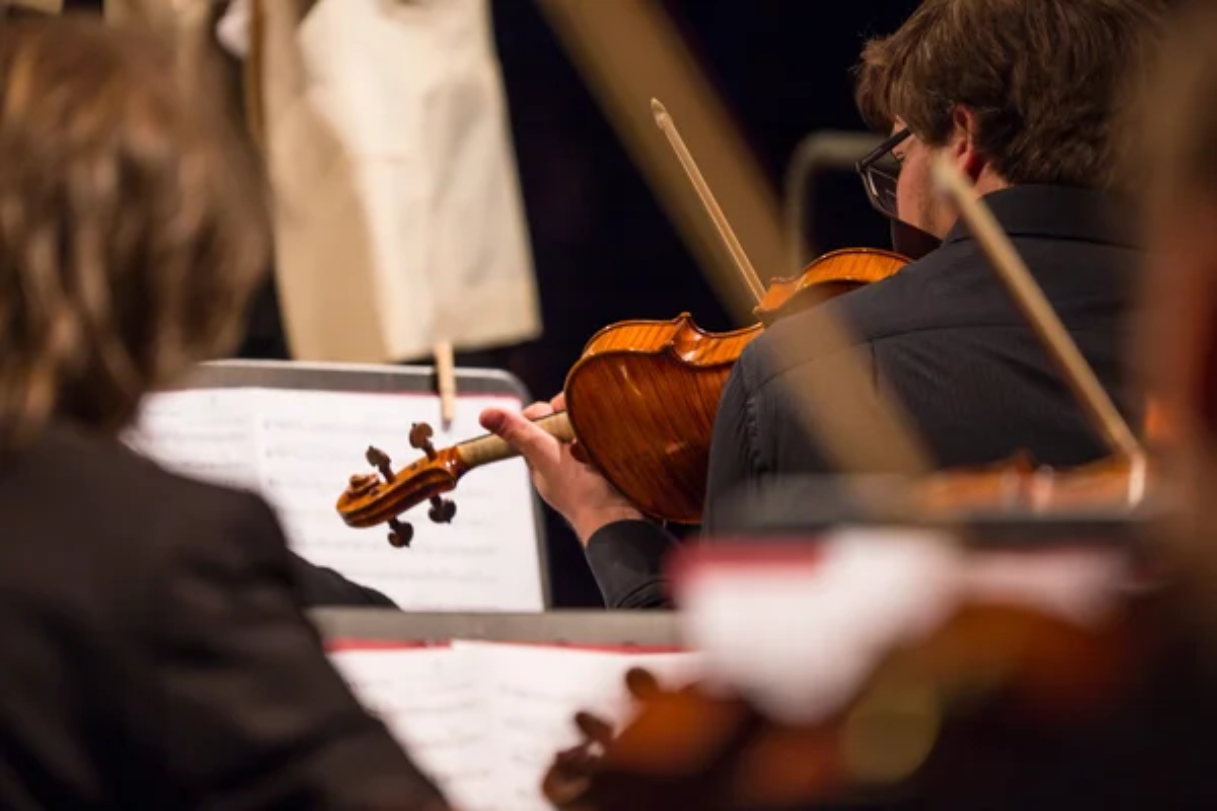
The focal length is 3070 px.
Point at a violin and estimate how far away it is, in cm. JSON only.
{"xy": [621, 410], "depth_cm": 249.5}
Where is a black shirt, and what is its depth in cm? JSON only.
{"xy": [927, 365], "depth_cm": 215.3}
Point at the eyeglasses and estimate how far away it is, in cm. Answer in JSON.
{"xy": [883, 175], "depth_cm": 256.7}
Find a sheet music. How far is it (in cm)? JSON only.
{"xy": [323, 465], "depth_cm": 256.7}
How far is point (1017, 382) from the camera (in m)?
2.13
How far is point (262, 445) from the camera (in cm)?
252.0
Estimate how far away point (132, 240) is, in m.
1.65
